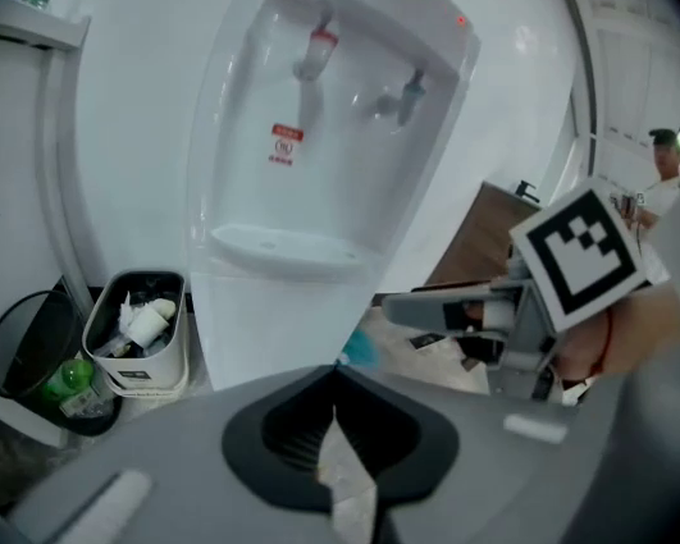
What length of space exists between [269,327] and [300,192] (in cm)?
22.0

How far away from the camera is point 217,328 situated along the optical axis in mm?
267

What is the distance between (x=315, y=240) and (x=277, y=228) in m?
0.05

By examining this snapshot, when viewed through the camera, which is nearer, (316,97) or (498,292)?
(498,292)

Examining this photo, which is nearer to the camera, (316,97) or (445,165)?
(316,97)

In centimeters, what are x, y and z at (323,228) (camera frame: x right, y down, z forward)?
(-2.3, -6.1, 26.6)

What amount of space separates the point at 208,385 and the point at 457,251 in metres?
1.08

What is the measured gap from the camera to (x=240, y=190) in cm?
19.3

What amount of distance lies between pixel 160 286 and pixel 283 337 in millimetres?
379

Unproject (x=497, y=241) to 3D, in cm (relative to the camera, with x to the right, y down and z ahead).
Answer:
(65.9, -12.6, 68.8)

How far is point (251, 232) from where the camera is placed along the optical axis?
0.714 ft

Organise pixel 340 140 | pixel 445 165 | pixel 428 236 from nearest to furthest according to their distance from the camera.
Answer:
pixel 340 140 → pixel 445 165 → pixel 428 236

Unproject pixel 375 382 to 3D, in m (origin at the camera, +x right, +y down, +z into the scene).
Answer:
(0.017, 0.051, 0.083)

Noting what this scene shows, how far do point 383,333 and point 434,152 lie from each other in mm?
723

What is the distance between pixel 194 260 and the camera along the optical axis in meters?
0.19

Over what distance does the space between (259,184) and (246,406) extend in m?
0.21

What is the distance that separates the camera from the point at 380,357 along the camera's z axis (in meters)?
0.70

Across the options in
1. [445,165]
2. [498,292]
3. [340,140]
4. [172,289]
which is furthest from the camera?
[445,165]

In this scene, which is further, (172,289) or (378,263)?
(172,289)

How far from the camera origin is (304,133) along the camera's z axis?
187mm

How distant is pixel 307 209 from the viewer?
242 millimetres

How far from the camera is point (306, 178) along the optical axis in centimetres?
21.8

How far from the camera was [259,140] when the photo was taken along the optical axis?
17.2 cm
